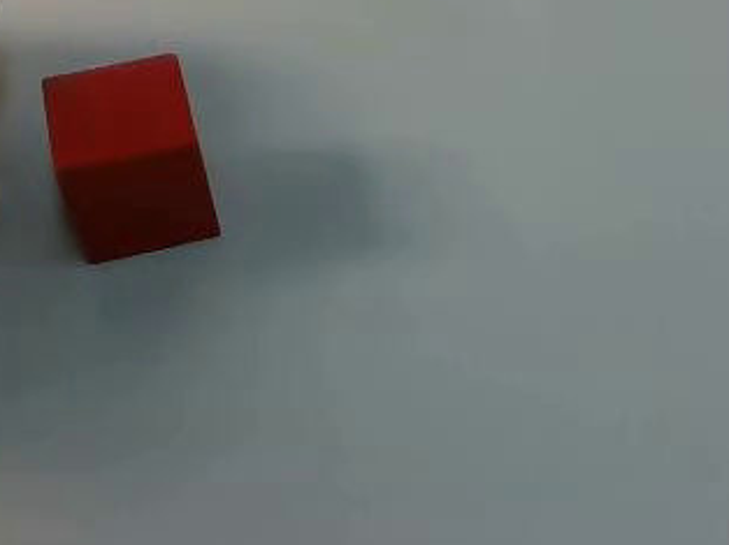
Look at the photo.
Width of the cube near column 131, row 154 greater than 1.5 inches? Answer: yes
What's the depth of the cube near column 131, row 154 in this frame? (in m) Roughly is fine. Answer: About 0.48 metres.
